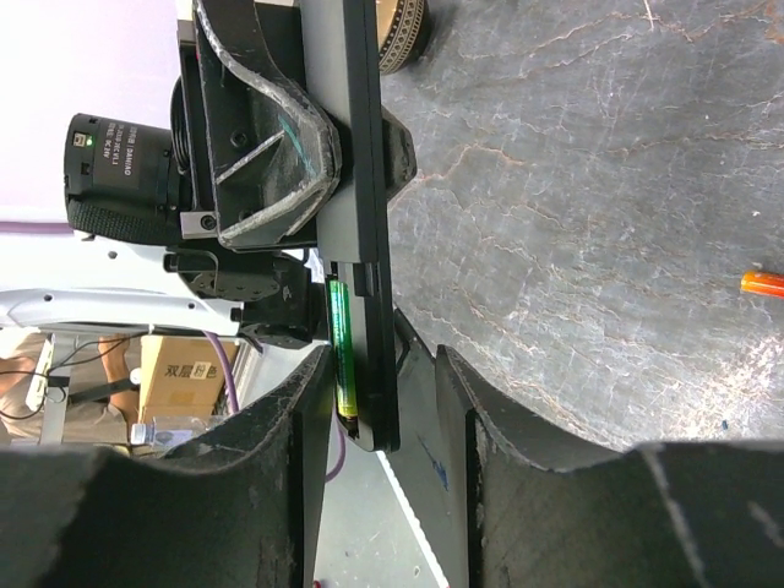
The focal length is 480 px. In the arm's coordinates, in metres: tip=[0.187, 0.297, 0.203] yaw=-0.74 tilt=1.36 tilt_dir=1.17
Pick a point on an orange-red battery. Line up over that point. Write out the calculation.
Orange-red battery: at (768, 284)
Going straight down, the gripper lands at: (382, 353)
Offset right in the image: about 0.049 m
Offset up in the image: about 0.040 m
Image right, in the arm's axes = (cos(yaw), sin(yaw)) = (cos(-0.74), sin(-0.74)) = (0.738, -0.674)
Image up, in the arm's axes = (-sin(yaw), cos(yaw)) = (0.674, 0.738)
Move = offset right * image right + offset up * image up = 0.049 * (0.738, -0.674) + 0.040 * (0.674, 0.738) = (0.063, -0.004) m
New position = tip + move = (0.187, 0.297) + (0.063, -0.004) = (0.250, 0.293) m
Length of the move = sqrt(0.063^2 + (-0.004)^2) = 0.063 m
Lined up already (within 0.02 m)? 0.063 >= 0.02, so no
